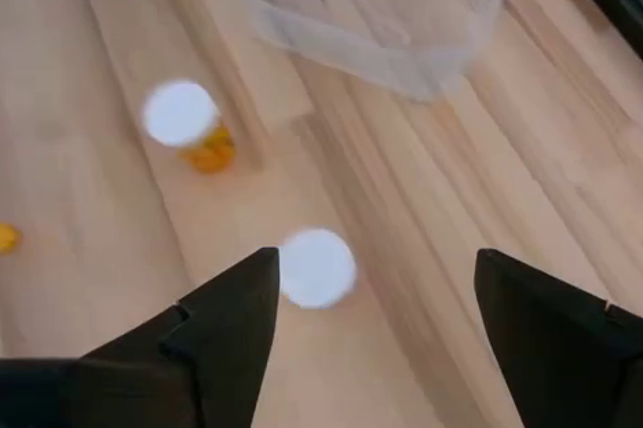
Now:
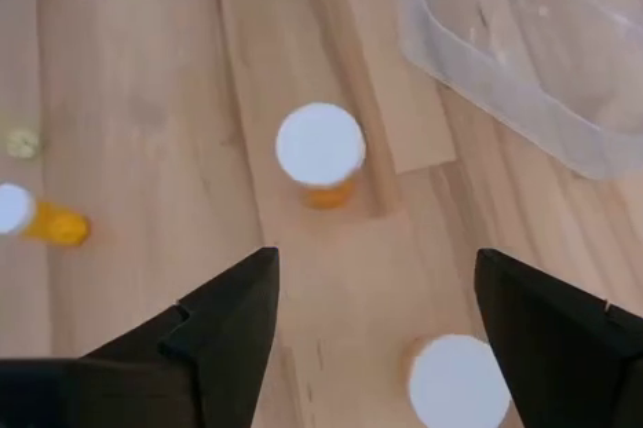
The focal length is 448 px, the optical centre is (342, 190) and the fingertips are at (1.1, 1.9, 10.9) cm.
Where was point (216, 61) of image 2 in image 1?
[103, 76]
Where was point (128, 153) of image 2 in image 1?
[41, 167]
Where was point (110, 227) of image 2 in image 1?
[36, 231]
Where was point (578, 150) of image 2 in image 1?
[410, 81]
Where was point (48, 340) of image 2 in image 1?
out of view
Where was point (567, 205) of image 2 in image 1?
[413, 130]
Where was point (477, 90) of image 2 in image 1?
[321, 52]
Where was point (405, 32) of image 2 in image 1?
[256, 19]
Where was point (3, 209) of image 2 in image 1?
out of view
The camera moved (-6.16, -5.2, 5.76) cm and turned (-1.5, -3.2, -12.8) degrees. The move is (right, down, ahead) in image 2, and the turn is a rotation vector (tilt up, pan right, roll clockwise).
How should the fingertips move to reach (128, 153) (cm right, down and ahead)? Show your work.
Match in image 1: (41, 167)
Lens distortion: small
With the camera's turn undone = (41, 167) rotated by (1.5, 3.2, 12.8) degrees = (88, 95)
Disparity in y = 95 - 153 = -58 px
Pixels from centre = 95 - 190 = -95 px
Depth = (focal length × move down - pixels from centre × move ahead) / disparity = (448 × (-5.2) - (-95) × 5.76) / (-58) = (-2329.6 - (-547.2)) / (-58) = -1782.4 / (-58) = 30.7 cm
Right of the camera = (x - centre x) × depth / focal length = (128 - 342) × 30.7 / 448 = -14.7 cm
Down from the camera = (y - centre y) × depth / focal length = (153 - 190) × 30.7 / 448 = -2.5 cm
Offset = (right, down, depth) - fingertips = (-14.7, -2.5, 30.7) - (1.1, 1.9, 10.9) = (-15.8, -4.4, 19.8) cm
Would the fingertips close on that exact spot? no
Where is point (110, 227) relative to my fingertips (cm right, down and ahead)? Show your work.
Match in image 1: (36, 231)
Lens distortion: small
With the camera's turn undone = (36, 231) rotated by (1.5, 3.2, 12.8) degrees = (71, 154)
Disparity in y = 154 - 227 = -73 px
Pixels from centre = 154 - 190 = -36 px
Depth = (focal length × move down - pixels from centre × move ahead) / disparity = (448 × (-5.2) - (-36) × 5.76) / (-73) = (-2329.6 - (-207.36)) / (-73) = -2122.24 / (-73) = 29.1 cm
Right of the camera = (x - centre x) × depth / focal length = (110 - 342) × 29.1 / 448 = -15.1 cm
Down from the camera = (y - centre y) × depth / focal length = (227 - 190) × 29.1 / 448 = 2.4 cm
Offset = (right, down, depth) - fingertips = (-15.1, 2.4, 29.1) - (1.1, 1.9, 10.9) = (-16.2, 0.5, 18.2) cm
Would the fingertips close on that exact spot? no
